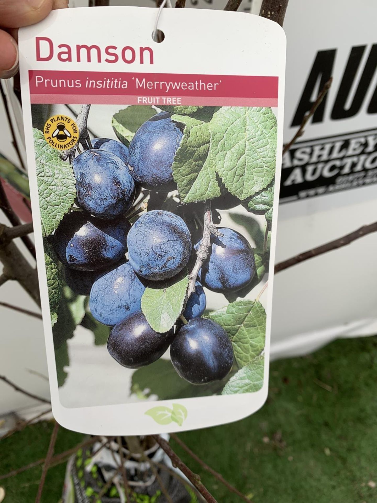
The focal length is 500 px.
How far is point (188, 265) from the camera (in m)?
0.173
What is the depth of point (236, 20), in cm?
15.4
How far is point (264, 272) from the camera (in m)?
0.182
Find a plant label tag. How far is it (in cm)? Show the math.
Position in the image: (155, 212)
Opposite edges: (151, 10), (155, 432)
Size in pixels = sqrt((155 - 151)^2 + (432 - 10)^2) = 422 px
Real size: about 13.9 cm
Distance from the camera = focal length * real size / size in pixels = 500 * 13.9 / 422 = 16.5 cm
